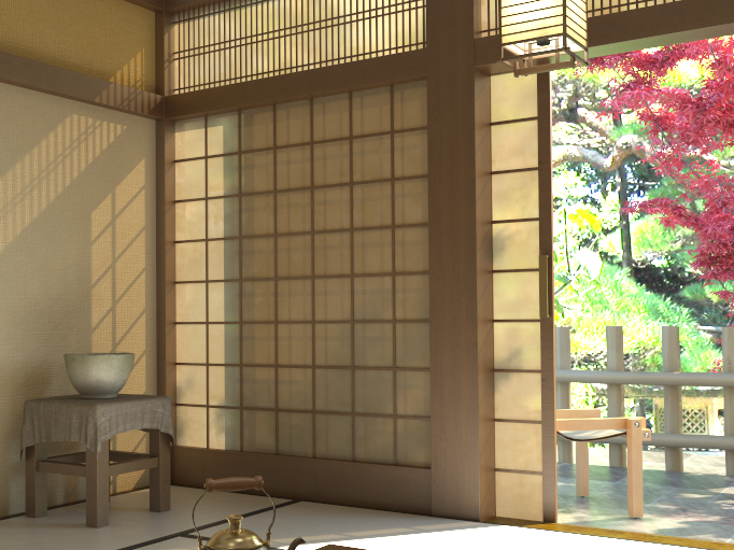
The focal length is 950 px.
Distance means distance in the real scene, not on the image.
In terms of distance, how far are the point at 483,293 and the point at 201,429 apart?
200cm

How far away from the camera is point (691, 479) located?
6551 mm

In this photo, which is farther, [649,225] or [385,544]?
[649,225]

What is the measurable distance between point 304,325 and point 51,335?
138 centimetres

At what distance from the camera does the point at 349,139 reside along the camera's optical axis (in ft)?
17.1

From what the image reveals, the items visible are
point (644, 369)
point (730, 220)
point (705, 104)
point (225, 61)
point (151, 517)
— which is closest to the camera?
point (151, 517)

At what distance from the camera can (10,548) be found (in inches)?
158

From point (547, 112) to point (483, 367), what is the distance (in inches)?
50.8

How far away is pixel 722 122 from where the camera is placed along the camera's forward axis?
22.2 ft

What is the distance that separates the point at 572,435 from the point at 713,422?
5259 mm

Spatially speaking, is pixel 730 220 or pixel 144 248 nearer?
pixel 144 248

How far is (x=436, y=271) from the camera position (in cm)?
482

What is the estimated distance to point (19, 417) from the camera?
4851 millimetres

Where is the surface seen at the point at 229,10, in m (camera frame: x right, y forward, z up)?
(-0.82, 5.67, 1.57)

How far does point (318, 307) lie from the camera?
529 centimetres

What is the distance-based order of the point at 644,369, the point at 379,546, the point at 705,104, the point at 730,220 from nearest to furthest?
the point at 379,546 → the point at 705,104 → the point at 730,220 → the point at 644,369

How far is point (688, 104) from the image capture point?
6.66m

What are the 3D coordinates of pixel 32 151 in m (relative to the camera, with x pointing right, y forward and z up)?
(-1.78, 5.00, 0.66)

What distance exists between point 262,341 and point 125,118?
156 cm

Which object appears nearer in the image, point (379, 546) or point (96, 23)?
point (379, 546)

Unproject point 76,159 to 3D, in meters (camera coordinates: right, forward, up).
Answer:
(-1.62, 5.26, 0.65)

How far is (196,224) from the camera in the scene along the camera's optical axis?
227 inches

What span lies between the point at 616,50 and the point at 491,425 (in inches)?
74.5
